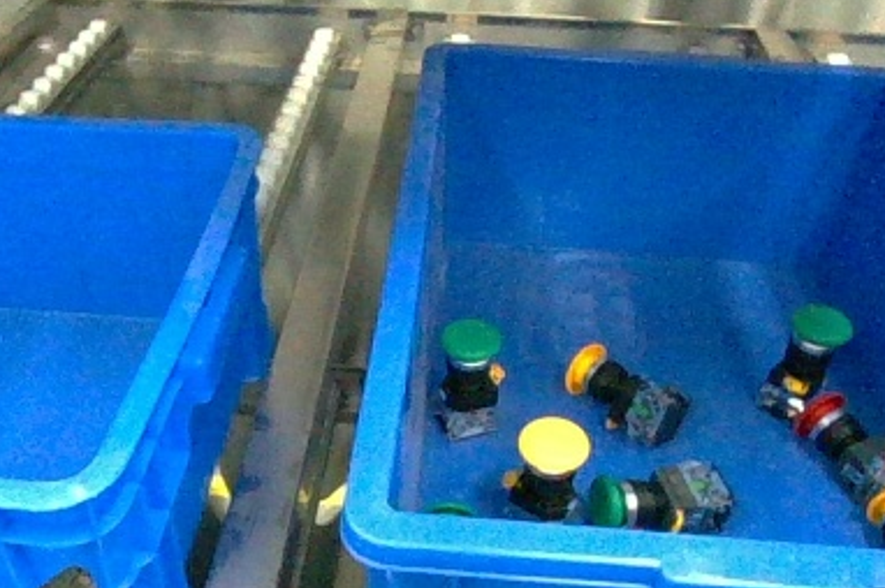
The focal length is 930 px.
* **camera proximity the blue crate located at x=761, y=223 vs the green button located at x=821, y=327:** green button
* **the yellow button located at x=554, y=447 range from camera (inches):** 21.0
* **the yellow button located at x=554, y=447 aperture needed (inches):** 1.6
